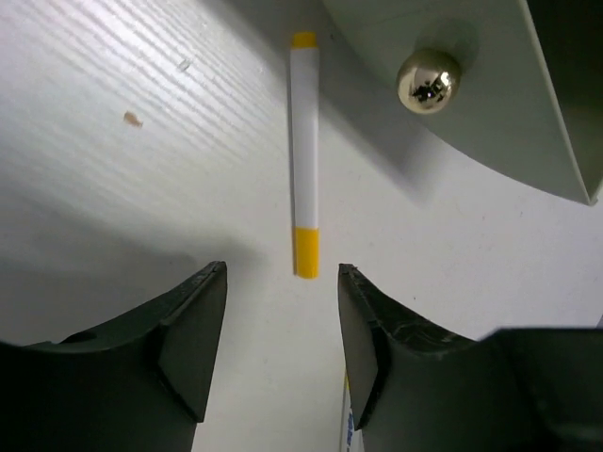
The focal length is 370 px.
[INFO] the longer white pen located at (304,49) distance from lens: 6.4 inches
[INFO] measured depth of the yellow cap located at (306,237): 7.7 inches
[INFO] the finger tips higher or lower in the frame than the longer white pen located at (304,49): lower
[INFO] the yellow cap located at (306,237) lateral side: right
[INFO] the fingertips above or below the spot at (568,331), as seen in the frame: above
